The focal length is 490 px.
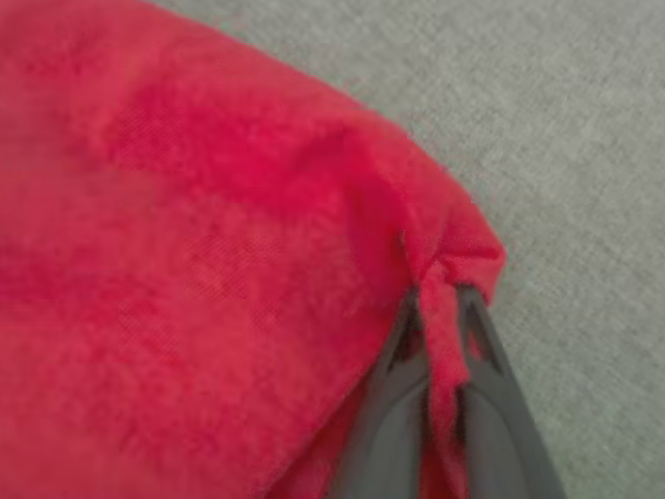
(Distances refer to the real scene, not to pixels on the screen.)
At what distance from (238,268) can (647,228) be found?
115mm

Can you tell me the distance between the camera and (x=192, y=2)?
0.133 m

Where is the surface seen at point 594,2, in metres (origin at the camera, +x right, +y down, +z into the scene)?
(0.087, -0.084, 0.151)

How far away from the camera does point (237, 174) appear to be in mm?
118

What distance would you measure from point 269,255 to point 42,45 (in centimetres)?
6.8

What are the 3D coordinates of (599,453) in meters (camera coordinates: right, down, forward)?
(0.068, 0.053, 0.113)

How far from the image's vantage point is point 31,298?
11.0cm

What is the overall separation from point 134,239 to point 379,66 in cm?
7.5

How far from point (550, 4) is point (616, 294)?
9.5 cm

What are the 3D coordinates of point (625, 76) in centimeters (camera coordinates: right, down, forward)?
(9.4, -5.7, 14.4)

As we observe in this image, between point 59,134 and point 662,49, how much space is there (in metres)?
0.179

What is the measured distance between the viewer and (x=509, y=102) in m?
0.136

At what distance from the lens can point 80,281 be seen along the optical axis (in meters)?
0.113

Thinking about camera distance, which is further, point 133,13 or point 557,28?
point 557,28

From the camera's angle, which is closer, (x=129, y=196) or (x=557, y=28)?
(x=129, y=196)

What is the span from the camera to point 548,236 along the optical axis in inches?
4.96

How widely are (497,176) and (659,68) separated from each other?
0.258 feet

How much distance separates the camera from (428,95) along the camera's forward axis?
0.133 metres

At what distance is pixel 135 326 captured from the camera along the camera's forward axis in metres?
0.110

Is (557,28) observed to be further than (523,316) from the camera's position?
Yes

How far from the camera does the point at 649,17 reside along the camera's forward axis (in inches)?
6.00
